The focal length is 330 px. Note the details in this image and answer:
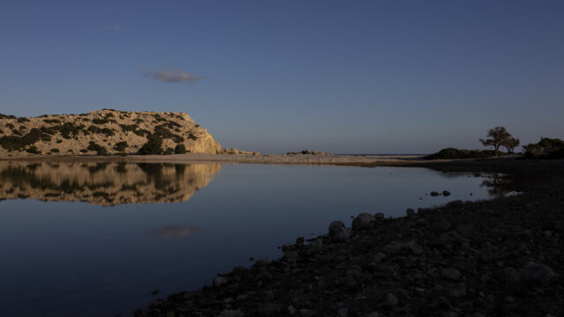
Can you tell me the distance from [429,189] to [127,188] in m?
24.9

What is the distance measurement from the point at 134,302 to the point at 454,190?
992 inches

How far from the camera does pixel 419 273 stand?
7449 mm

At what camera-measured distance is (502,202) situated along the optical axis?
16.2 m

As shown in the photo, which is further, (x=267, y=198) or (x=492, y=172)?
(x=492, y=172)

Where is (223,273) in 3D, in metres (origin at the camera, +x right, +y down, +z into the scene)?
(-1.58, 3.10, 8.78)

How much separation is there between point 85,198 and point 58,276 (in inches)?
611

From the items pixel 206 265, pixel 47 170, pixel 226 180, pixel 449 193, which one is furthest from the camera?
pixel 47 170

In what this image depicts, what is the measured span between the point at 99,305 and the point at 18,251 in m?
6.04

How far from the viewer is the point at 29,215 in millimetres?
16594

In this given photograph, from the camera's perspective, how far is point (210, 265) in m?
9.38

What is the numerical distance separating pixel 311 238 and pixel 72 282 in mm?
7641

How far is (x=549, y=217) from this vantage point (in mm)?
11141

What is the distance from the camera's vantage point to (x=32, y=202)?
66.5ft

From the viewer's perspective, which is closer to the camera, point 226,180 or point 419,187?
point 419,187

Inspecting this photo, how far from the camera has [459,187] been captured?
27.7 metres

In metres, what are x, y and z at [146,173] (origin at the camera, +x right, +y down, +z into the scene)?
(-17.32, 1.97, 41.69)

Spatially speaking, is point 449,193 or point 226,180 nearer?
point 449,193

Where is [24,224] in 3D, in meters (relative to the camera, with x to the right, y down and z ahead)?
(-11.61, 2.96, 14.66)

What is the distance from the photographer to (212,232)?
1314cm

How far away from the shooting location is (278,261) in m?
9.58

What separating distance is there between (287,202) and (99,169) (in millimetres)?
40591

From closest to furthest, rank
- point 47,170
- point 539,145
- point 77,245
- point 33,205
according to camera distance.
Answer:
point 77,245
point 33,205
point 47,170
point 539,145
